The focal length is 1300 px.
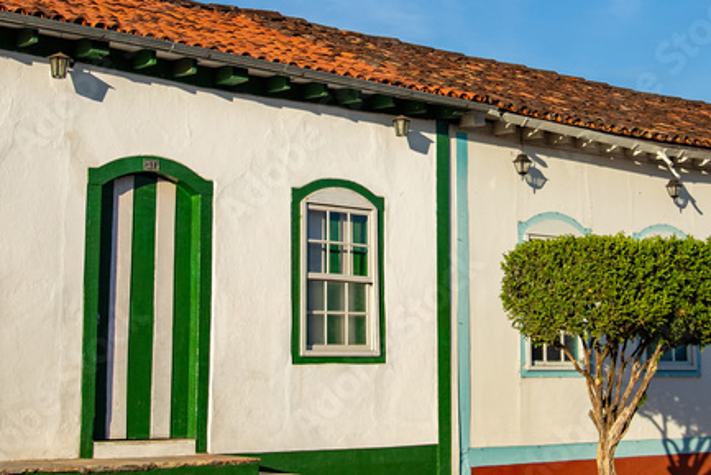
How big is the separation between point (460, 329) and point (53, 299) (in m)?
4.43

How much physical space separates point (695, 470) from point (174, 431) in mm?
7115

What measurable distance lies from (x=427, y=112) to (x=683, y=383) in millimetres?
5041

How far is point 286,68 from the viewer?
40.1 feet

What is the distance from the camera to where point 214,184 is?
12.1 meters

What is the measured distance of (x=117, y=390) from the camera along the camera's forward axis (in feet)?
38.2

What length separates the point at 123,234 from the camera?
38.4ft

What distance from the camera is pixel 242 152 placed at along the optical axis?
12.3 meters

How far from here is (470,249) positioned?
1392cm

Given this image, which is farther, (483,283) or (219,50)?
(483,283)

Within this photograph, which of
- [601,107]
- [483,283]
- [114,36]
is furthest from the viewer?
[601,107]

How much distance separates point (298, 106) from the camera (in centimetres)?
1273

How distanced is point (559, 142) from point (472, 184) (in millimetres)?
1471

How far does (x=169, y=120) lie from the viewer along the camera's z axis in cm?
1188

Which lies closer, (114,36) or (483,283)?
(114,36)

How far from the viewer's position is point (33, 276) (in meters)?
11.1

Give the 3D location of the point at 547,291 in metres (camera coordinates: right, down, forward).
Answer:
(1.81, 0.51, 12.22)

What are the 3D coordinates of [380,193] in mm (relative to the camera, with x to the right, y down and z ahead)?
(254, -453, 13216)

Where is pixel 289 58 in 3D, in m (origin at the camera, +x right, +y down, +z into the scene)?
(-0.63, -1.73, 12.57)

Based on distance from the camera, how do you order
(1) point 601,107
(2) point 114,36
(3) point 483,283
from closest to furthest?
(2) point 114,36, (3) point 483,283, (1) point 601,107

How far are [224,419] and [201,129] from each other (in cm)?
264

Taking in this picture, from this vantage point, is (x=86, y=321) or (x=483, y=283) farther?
(x=483, y=283)

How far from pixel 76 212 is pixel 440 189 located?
4.01m
